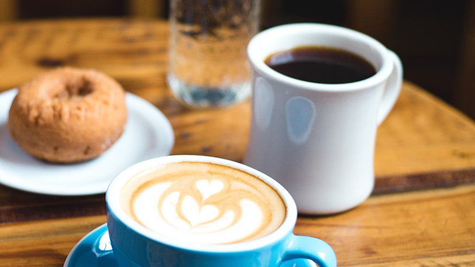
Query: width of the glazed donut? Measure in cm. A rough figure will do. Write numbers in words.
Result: eight centimetres
